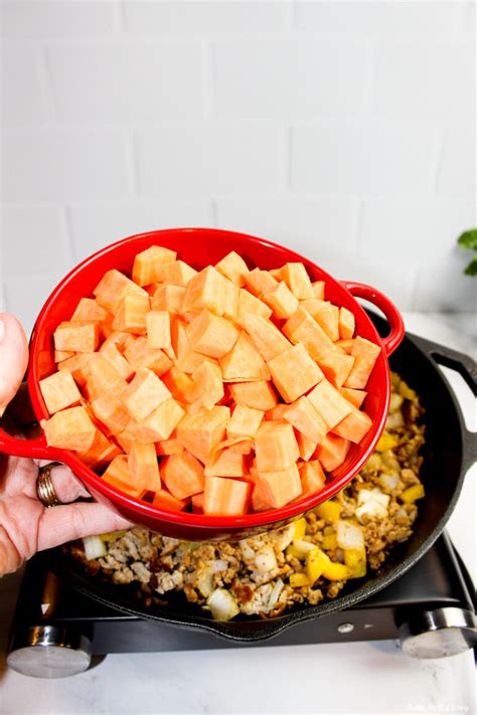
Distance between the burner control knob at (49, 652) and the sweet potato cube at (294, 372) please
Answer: 20.5cm.
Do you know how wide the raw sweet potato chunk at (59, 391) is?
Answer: 2.2cm.
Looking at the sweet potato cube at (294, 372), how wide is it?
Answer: 2.6cm.
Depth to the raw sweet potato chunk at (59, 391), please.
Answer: 51.7cm.
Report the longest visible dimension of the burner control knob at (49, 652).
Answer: 4.5cm.
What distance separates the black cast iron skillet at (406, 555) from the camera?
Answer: 57.8cm.
